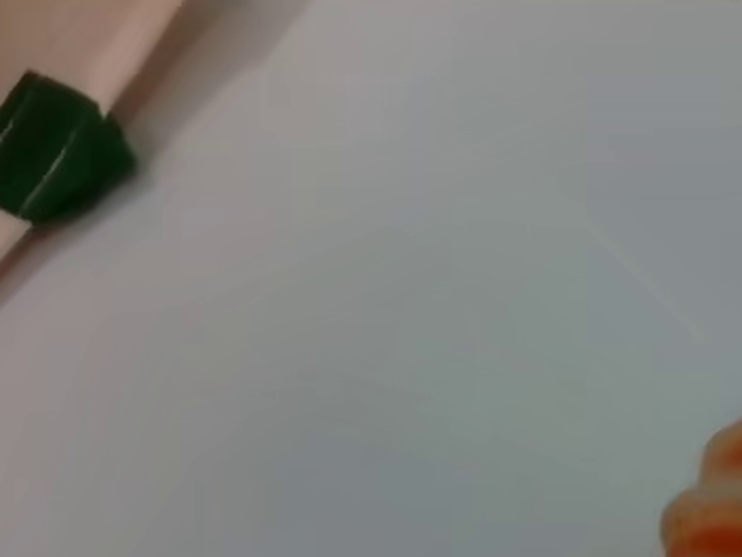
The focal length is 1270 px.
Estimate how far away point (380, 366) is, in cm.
29.7
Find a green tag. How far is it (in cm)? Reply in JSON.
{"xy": [51, 155], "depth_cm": 34.5}
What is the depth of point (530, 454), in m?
0.275
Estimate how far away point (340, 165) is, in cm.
33.6
